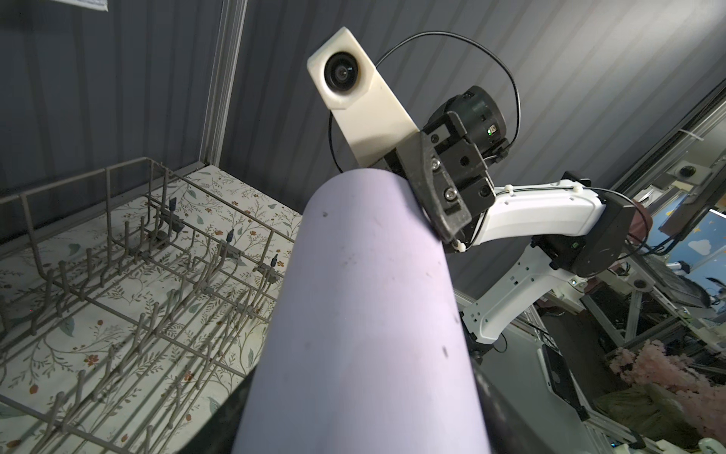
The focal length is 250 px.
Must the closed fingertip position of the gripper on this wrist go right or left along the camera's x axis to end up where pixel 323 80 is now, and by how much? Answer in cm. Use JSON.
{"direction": "left", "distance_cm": 2.3}

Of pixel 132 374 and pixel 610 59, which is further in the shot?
pixel 610 59

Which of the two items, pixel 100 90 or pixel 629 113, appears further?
pixel 629 113

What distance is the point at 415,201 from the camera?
12.6cm

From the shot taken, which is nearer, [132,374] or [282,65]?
[132,374]

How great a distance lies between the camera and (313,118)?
0.681 meters

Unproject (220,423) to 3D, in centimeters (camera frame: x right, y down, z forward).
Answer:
(-4.1, 5.3, 7.3)

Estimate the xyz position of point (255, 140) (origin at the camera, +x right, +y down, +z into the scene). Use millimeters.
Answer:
(-314, -234, 736)

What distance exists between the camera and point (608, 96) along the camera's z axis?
1.843 feet

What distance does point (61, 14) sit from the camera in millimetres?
333

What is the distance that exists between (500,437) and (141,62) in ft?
2.214

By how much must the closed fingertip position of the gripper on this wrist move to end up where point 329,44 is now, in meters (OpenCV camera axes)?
(-0.019, -0.148, 0.050)

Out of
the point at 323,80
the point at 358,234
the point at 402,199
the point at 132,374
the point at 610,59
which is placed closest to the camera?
the point at 358,234

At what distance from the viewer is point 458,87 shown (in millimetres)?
596

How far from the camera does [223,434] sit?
0.237 feet

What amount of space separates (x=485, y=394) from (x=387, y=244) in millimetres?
53

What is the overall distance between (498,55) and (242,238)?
69.3 cm

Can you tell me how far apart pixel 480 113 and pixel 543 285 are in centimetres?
32.3

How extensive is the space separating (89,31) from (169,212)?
0.259 metres

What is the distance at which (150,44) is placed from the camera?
0.459 m

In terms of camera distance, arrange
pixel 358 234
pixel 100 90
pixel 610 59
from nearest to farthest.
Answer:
1. pixel 358 234
2. pixel 100 90
3. pixel 610 59

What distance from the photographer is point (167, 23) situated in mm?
471

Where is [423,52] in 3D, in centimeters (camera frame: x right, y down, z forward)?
(13.6, -36.9, 57.4)

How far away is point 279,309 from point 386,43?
0.650m

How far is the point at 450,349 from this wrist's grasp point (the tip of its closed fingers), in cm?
4.1

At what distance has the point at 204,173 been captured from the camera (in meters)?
0.696

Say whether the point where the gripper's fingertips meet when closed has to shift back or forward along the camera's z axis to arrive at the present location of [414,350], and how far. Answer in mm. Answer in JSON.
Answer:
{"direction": "back", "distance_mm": 32}
